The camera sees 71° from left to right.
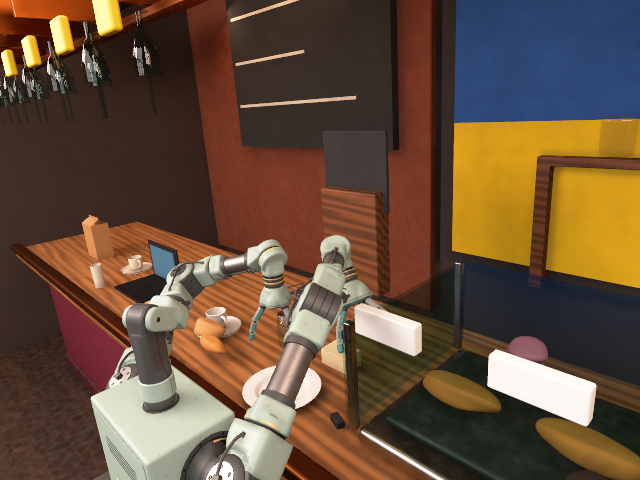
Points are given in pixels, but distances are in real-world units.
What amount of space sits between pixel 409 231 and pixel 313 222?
104.9 cm

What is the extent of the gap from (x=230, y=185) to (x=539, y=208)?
3.32 metres

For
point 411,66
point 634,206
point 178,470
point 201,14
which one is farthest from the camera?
point 201,14

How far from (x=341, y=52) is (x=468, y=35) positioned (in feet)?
3.27

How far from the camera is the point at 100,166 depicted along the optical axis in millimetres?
4372

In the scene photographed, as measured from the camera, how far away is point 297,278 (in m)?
2.45

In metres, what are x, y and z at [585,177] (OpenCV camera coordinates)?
(1.372, -0.323, 2.328)

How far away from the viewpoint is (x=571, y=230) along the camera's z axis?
2.44m

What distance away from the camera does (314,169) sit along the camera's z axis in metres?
3.90

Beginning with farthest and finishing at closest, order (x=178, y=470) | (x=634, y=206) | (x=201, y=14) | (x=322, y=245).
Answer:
(x=201, y=14) → (x=634, y=206) → (x=322, y=245) → (x=178, y=470)

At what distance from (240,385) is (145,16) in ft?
4.41

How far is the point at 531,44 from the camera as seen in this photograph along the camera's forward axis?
2355 mm

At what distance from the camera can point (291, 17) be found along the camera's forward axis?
3.54 metres

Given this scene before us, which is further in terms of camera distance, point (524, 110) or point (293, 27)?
point (293, 27)

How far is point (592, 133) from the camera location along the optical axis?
225.6cm

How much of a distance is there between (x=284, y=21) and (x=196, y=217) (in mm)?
2446

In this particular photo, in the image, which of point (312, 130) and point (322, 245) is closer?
point (322, 245)

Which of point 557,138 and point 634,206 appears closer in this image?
point 634,206

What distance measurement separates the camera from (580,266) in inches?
96.60

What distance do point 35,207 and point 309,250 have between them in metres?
2.50

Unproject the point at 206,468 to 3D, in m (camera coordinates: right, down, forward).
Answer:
(-0.190, 0.382, 0.753)

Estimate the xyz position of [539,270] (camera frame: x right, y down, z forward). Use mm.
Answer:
(1248, 173, 2561)

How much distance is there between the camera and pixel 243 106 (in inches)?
168.00
